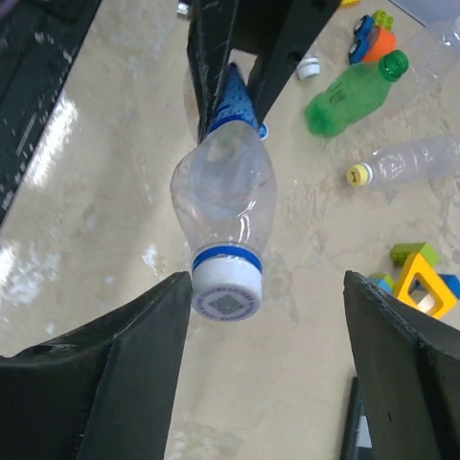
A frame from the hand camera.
grip width for the green bottle = 0.059 m
measured distance the green cap at (394, 62) to the green bottle at (357, 91) = 0.050 m
